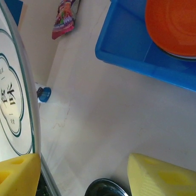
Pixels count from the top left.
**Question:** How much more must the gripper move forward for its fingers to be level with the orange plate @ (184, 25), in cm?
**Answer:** Approximately 14.9 cm

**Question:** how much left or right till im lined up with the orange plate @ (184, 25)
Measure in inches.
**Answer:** Right 4.7 in

